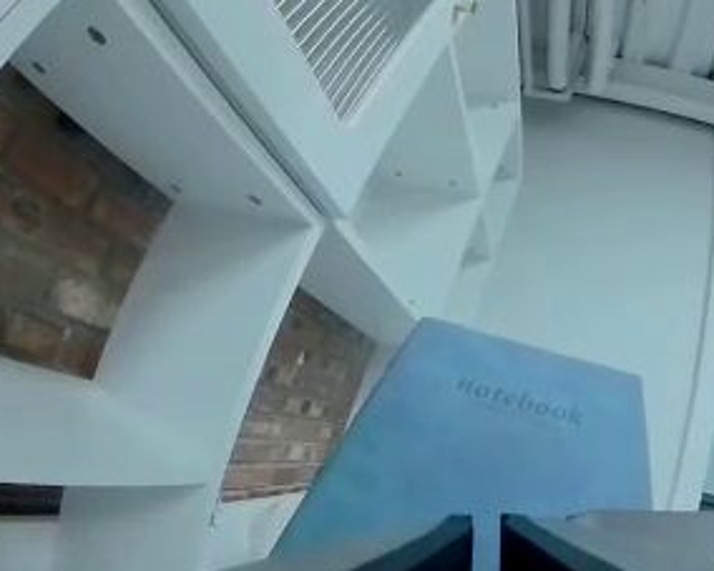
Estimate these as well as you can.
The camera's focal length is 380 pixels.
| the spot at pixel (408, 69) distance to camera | 39.4 centimeters |
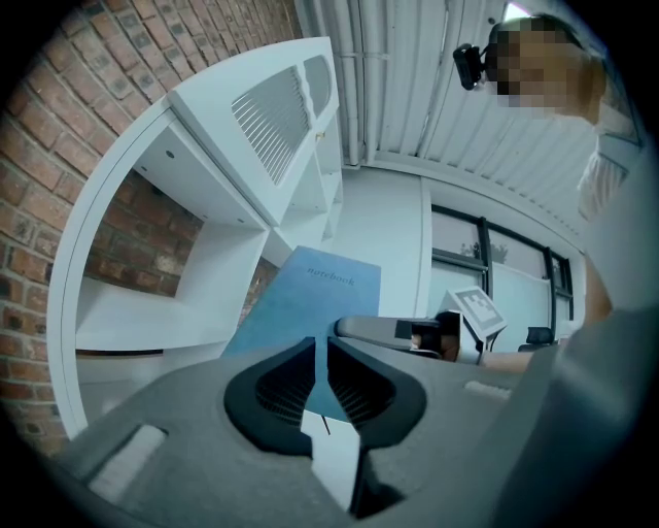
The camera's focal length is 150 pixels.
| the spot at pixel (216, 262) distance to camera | 31.7 centimeters |
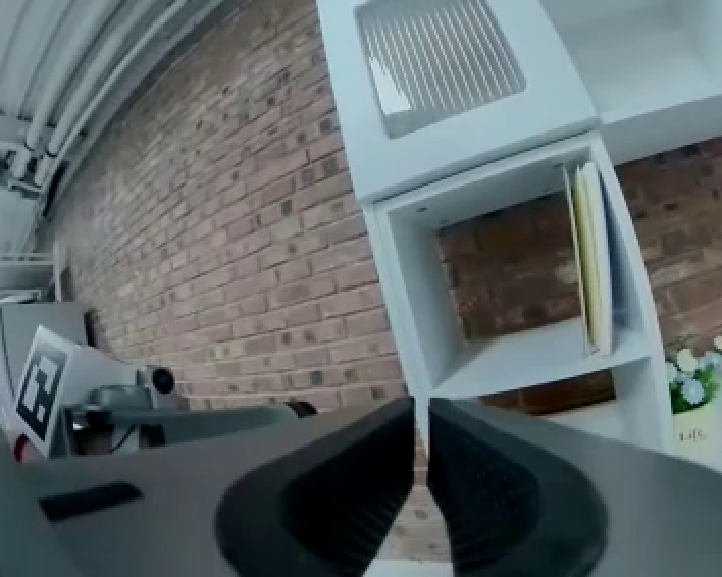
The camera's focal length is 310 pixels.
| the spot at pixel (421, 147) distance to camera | 32.7 centimeters |
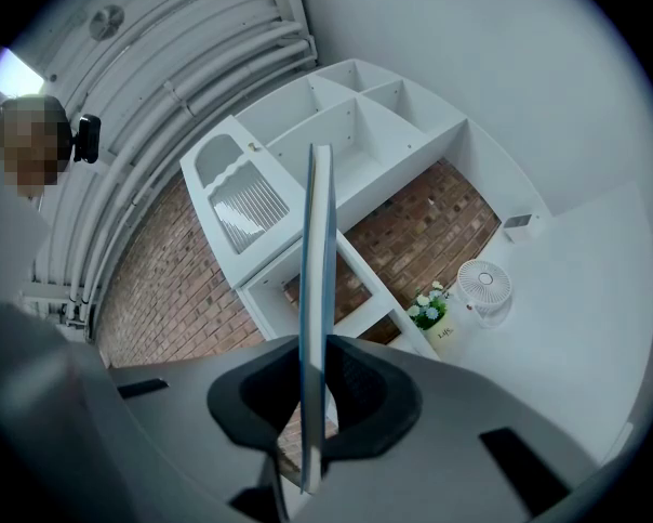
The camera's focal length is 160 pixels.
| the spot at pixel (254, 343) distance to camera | 67.1 centimeters |
